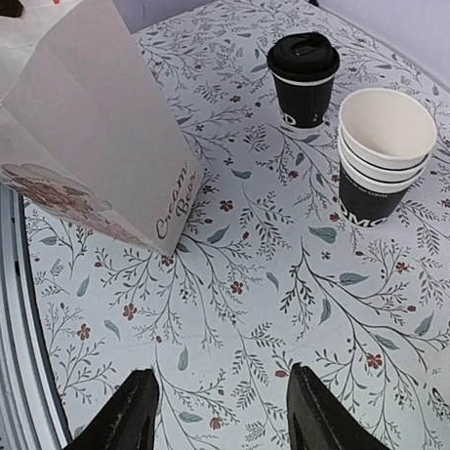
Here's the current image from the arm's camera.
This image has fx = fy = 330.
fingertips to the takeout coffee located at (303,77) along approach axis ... 31.4 centimetres
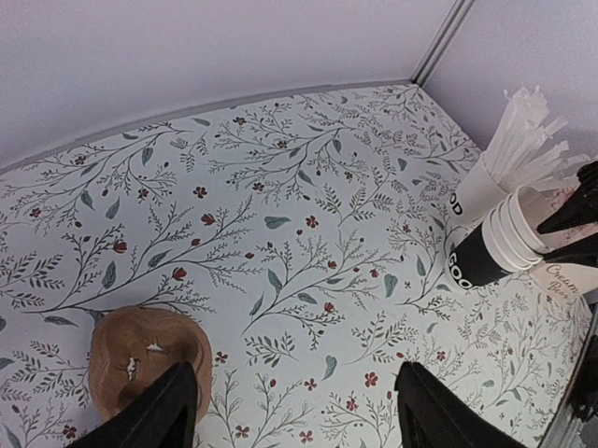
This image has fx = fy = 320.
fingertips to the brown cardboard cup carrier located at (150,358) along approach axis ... 11.5 centimetres
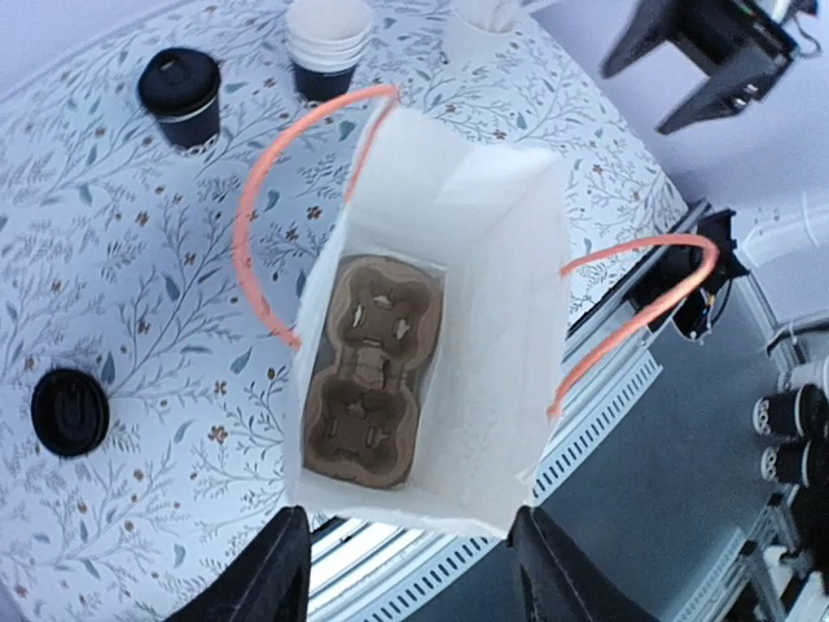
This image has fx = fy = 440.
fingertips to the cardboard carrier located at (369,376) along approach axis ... 26.9 centimetres
